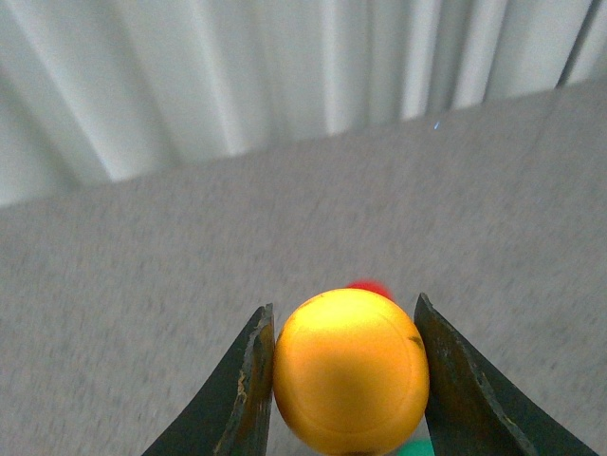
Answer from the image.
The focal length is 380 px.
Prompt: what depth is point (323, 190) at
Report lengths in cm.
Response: Estimated at 43.9 centimetres.

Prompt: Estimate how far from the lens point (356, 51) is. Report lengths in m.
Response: 0.459 metres.

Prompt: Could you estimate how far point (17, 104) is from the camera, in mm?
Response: Maybe 437 millimetres.

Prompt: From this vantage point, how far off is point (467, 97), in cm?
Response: The depth is 52.8 centimetres.

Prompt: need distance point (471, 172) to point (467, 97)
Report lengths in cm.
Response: It's about 15.5 centimetres.

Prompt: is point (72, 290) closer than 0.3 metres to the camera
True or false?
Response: false

